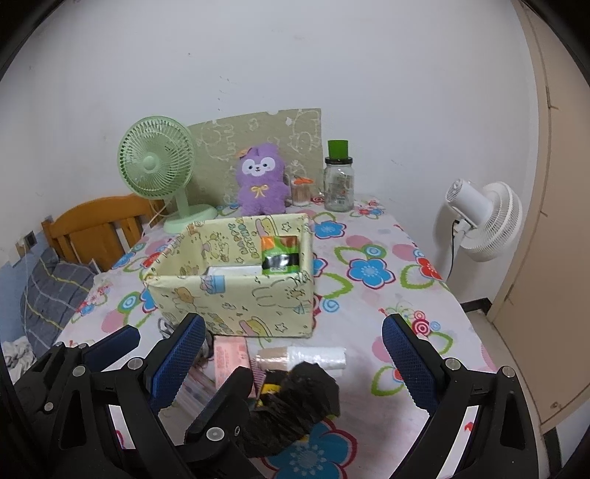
- So how far away from us is the spot at (x=393, y=355) in this picture (cm)? Leave out the unit.
= 9.6
- Does the spot at (x=469, y=254) appear deeper in the image than the spot at (x=311, y=273)?
= yes
- Which is closer: the spot at (x=388, y=132), the spot at (x=269, y=276)?
= spot at (x=269, y=276)
- Determine whether the spot at (x=453, y=195) is located at a distance greater than 100 cm from the camera.
= no
